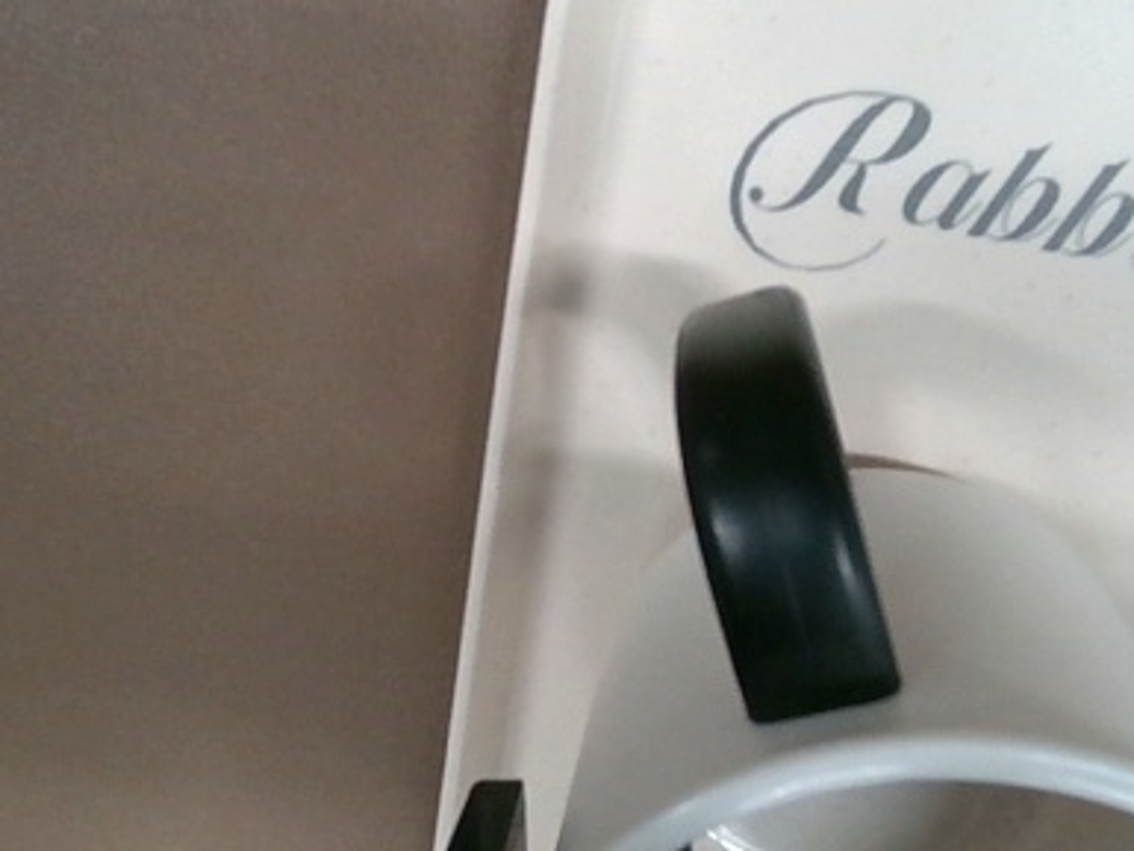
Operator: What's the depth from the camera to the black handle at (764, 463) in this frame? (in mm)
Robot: Its depth is about 114mm.
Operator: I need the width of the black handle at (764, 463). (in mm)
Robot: My estimate is 16mm.
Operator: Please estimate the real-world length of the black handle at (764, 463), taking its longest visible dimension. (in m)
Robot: It measures roughly 0.047m.
